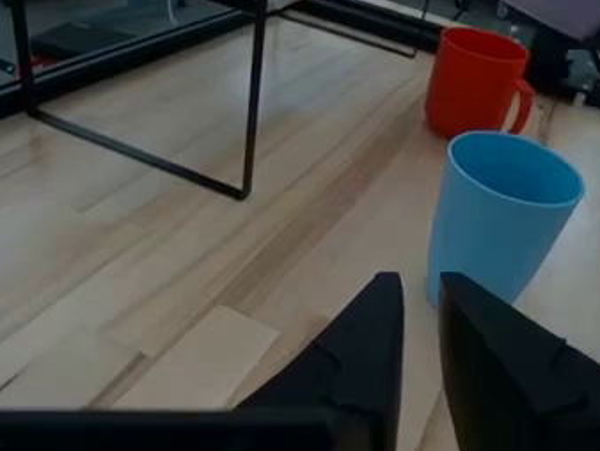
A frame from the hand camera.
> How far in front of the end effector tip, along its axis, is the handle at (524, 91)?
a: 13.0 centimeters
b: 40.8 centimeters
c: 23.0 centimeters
b
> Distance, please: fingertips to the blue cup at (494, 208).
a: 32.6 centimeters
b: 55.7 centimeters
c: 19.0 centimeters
c
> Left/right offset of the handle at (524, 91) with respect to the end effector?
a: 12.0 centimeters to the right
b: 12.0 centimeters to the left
a
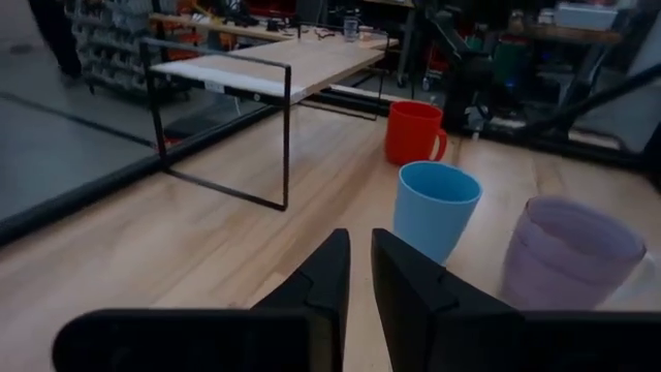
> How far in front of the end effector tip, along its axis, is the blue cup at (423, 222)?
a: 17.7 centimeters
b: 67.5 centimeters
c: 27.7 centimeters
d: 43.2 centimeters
a
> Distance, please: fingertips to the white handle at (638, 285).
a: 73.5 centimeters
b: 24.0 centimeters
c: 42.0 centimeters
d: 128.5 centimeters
c
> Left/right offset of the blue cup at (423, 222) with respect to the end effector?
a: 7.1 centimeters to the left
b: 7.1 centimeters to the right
b
